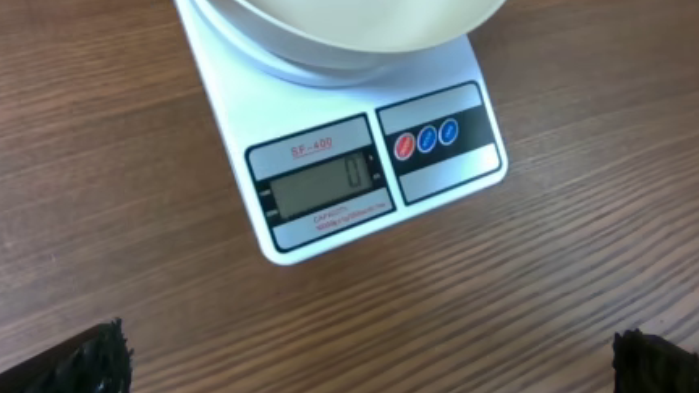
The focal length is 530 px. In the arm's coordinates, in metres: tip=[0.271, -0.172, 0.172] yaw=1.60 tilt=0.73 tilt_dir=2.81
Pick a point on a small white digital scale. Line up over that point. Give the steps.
Small white digital scale: pixel (353, 156)
Spot straight below the gripper: (273, 309)
Error right in the image ≈ 0.035 m
Error up in the image ≈ 0.079 m
Image right, in the arm's axes = (cos(yaw), sin(yaw)) = (cos(1.60), sin(1.60)) = (-0.029, 1.000)
Image up, in the arm's axes = (-sin(yaw), cos(yaw)) = (-1.000, -0.029)
Move = error right × image right + error up × image up = 0.035 × (-0.029, 1.000) + 0.079 × (-1.000, -0.029) = (-0.080, 0.033) m
Goal = tip + move = (0.271, -0.172) + (-0.080, 0.033) = (0.191, -0.139) m
Distance to move = √((-0.080)² + 0.033²) = 0.087 m
Lined up before the move (within 0.02 m)? 0.087 ≥ 0.02, so no
